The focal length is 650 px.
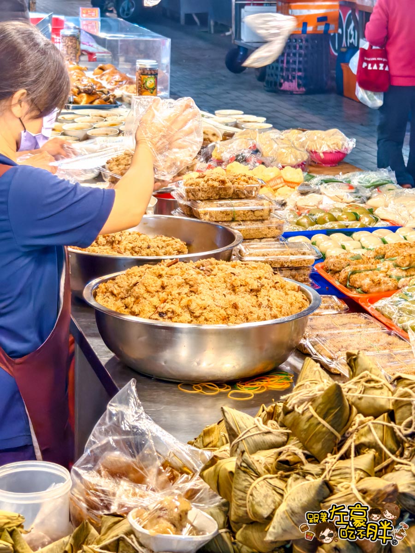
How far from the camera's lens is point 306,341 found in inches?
78.6

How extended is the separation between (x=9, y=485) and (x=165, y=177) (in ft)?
5.00

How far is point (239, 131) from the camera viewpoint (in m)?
4.90

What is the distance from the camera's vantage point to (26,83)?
1.61 metres

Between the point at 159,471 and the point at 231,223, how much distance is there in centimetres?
169

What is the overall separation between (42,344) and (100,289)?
270 mm

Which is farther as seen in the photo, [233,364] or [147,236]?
[147,236]

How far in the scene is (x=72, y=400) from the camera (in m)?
2.32

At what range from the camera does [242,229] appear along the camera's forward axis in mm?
2742

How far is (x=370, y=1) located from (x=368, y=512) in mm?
10044

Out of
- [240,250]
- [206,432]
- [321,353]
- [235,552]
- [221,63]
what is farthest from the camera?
[221,63]

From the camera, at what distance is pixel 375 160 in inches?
336

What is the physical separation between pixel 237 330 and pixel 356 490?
771 mm

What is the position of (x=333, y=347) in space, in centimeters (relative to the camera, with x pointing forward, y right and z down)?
(194, 37, 21)

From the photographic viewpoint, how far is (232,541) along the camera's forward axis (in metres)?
1.03

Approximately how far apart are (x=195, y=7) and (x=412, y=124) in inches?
492

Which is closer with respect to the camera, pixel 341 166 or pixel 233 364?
pixel 233 364

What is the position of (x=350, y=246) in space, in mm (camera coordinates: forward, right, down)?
(3141, 687, -145)

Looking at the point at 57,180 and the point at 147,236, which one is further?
the point at 147,236

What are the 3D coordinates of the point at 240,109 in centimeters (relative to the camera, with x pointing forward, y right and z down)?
(1083, 54, -276)

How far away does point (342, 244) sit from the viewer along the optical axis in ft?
10.4

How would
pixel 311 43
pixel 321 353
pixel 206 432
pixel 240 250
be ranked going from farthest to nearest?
pixel 311 43
pixel 240 250
pixel 321 353
pixel 206 432

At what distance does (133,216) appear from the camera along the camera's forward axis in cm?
172
